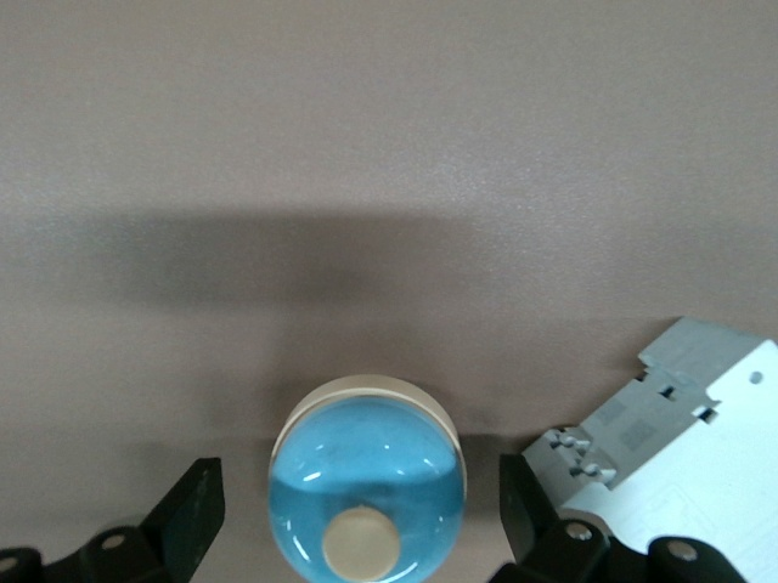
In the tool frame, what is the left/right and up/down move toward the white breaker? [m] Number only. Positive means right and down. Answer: 0.085, -0.027
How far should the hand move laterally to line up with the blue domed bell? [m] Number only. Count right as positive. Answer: 0.004
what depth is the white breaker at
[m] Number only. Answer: 0.120
